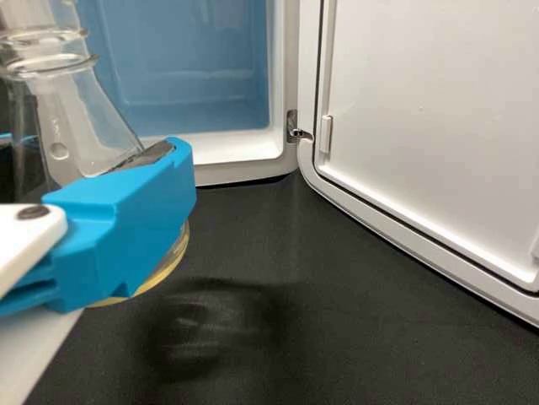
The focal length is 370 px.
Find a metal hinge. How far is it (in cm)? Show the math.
Position in the image: (295, 134)
Edges: (293, 110), (300, 138)
Apparent size = √((300 − 293)² + (138 − 110)²) = 29 px
Real size ≈ 3.0 cm
Depth = focal length × real size / apparent size = 370 × 3.0 / 29 = 38.3 cm
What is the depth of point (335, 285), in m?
0.259
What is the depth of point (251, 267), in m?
0.280
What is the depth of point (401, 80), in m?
0.244
